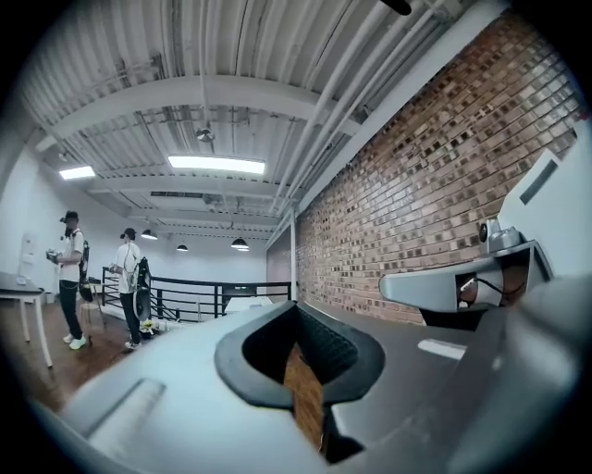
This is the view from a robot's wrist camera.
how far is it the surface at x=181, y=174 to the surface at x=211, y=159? 167 centimeters.
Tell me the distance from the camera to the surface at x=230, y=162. 140 centimeters.
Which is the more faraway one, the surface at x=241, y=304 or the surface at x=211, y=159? The surface at x=241, y=304.
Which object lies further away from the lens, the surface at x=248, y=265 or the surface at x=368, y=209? The surface at x=248, y=265.
